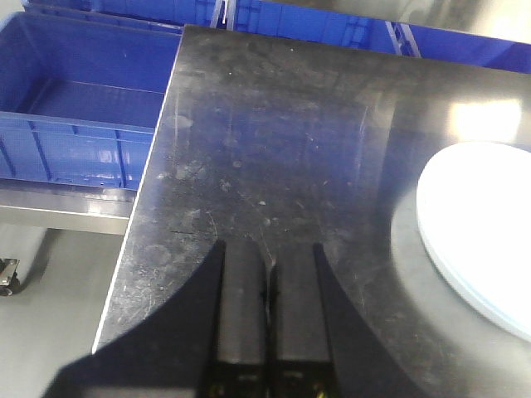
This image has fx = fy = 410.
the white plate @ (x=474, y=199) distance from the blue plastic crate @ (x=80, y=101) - 87.1 centimetres
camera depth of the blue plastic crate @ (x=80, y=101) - 95.1 centimetres
